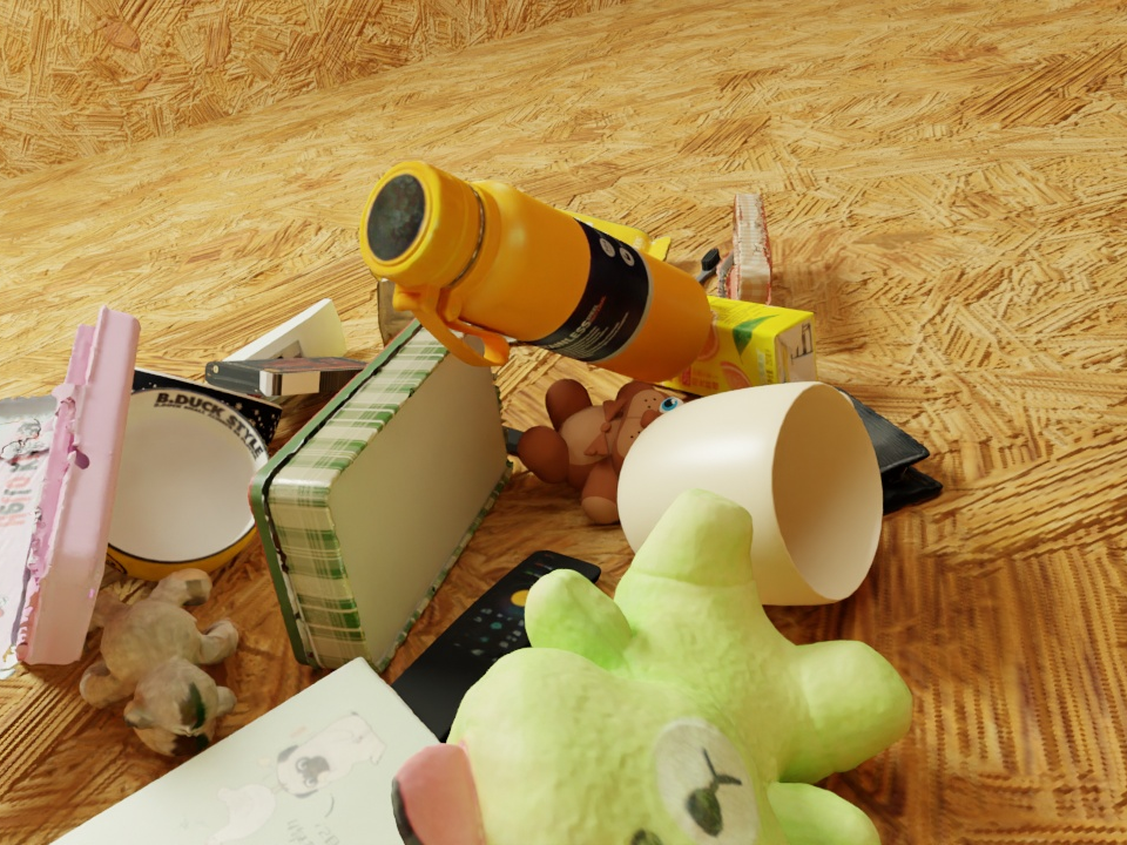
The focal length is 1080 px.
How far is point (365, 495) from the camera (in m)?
0.552
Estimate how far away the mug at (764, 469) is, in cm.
50.9
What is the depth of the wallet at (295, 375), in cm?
80.7
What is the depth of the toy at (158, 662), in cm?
51.5
